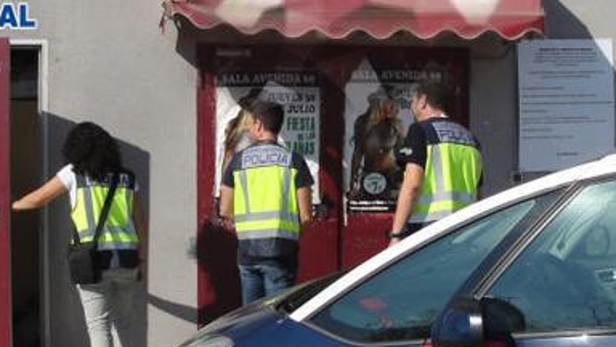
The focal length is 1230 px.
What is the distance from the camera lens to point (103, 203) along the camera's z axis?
689cm

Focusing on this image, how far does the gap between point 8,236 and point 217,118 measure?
4.94 ft

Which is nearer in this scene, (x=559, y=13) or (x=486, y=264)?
(x=486, y=264)

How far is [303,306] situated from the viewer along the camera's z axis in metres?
4.55

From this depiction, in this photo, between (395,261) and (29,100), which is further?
(29,100)

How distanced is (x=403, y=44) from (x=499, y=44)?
2.25 ft

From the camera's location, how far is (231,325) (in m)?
4.83

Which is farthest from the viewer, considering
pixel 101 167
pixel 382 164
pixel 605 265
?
pixel 382 164

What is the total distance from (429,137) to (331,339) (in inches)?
109

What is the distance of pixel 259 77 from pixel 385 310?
3880 mm

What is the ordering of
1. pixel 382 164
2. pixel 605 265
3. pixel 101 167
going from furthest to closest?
pixel 382 164 > pixel 101 167 > pixel 605 265

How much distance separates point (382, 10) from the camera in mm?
7400

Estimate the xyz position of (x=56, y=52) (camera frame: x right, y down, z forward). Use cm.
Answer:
(-156, -76, 778)

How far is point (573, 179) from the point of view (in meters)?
4.19

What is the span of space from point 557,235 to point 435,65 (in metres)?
4.12

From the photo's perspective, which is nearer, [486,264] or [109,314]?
[486,264]

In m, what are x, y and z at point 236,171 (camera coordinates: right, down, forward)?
(-0.40, -0.01, 7.02)

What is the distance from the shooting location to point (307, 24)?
7.29m

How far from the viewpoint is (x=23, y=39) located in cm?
776

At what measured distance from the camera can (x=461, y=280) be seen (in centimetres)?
424

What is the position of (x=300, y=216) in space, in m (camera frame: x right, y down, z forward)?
(-0.04, 0.24, 7.03)

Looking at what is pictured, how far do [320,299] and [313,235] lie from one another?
3578 mm

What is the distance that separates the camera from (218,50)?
7952 millimetres
